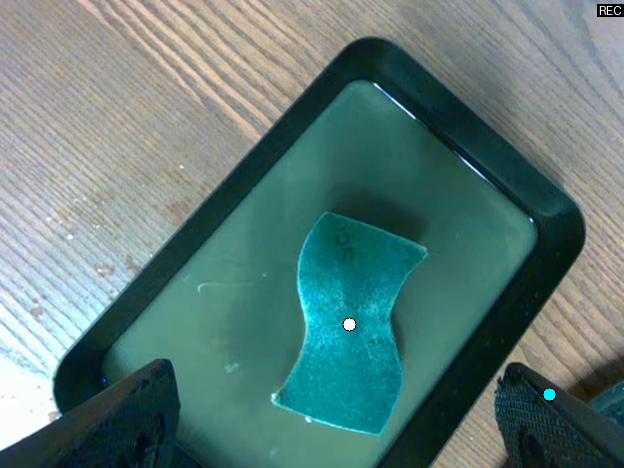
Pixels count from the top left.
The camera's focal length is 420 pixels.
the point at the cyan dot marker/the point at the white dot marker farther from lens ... point at the white dot marker
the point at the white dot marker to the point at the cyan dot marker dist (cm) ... 17.0
